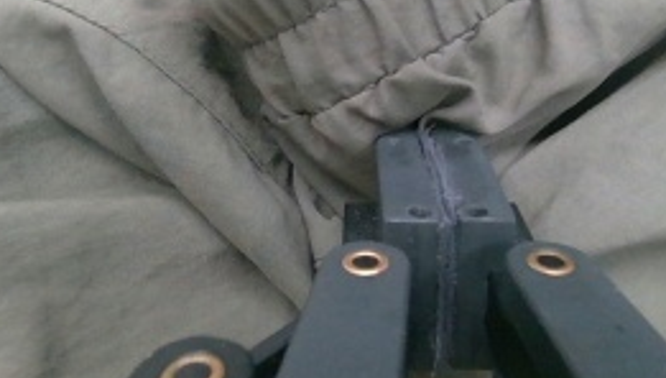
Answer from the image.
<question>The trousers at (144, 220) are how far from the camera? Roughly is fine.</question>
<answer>9 cm</answer>
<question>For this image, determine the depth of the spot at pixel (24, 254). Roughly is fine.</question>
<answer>9 cm</answer>
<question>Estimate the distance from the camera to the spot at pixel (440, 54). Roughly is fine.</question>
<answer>10 cm</answer>
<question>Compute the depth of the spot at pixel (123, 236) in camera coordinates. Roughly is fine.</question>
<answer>9 cm</answer>
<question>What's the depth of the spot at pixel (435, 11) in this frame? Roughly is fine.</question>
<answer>10 cm</answer>
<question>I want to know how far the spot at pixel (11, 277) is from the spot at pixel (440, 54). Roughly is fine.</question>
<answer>8 cm</answer>
